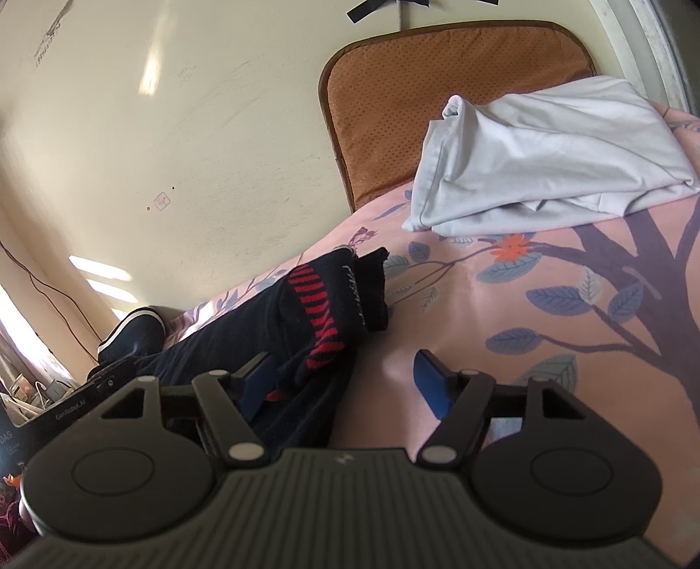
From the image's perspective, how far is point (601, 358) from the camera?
0.322 feet

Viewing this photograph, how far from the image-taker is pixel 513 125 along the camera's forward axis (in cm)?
23.7

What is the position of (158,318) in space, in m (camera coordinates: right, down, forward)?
(-0.409, 0.088, 0.635)

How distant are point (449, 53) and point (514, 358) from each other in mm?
372

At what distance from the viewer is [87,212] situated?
1.760 ft

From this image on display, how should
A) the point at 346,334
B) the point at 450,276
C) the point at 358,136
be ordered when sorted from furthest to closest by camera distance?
the point at 358,136 > the point at 450,276 > the point at 346,334

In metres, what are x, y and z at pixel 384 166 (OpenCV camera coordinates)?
(0.057, -0.151, 0.416)

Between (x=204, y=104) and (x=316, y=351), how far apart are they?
43.0 cm

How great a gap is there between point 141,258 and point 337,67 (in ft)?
1.724

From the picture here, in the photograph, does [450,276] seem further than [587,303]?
Yes

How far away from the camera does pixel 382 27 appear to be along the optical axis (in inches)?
12.71

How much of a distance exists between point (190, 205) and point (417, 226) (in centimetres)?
41.5

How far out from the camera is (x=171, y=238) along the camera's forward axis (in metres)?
0.547

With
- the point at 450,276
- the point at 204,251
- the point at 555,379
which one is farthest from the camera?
the point at 204,251

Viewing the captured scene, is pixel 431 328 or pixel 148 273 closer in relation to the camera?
pixel 431 328

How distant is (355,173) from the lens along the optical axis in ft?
1.420

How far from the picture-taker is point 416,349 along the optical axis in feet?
0.585

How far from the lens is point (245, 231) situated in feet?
1.704

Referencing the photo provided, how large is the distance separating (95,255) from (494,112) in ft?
2.686

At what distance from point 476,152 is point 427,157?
0.153ft

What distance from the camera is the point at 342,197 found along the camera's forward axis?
46.4cm

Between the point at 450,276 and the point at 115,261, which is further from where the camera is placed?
the point at 115,261

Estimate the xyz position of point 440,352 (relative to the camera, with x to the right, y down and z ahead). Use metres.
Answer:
(0.053, 0.040, 0.165)
